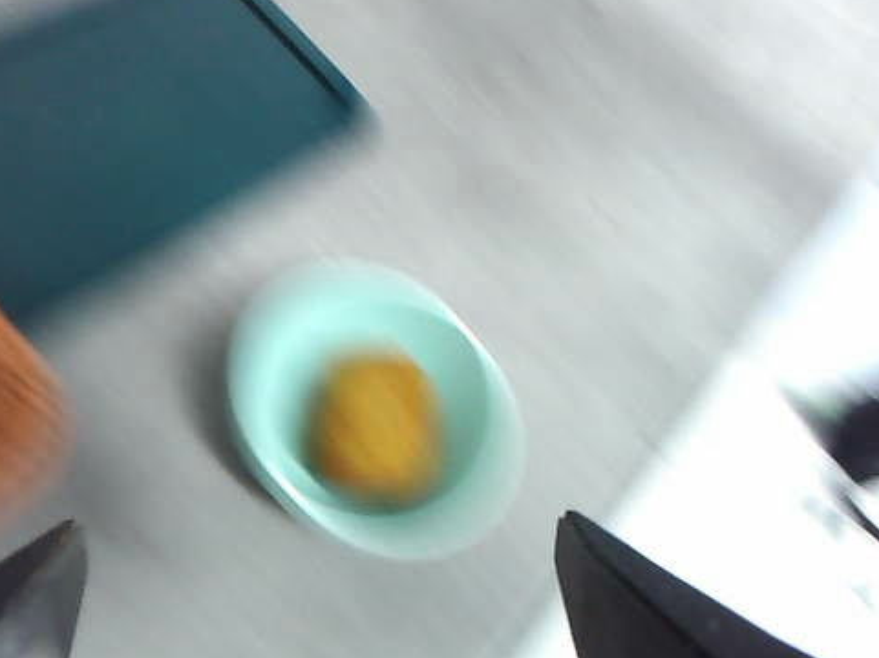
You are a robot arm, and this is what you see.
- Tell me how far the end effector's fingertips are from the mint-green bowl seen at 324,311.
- 28.5 cm
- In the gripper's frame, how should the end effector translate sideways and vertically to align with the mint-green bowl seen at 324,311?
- 0.1 cm to the left, 5.7 cm down
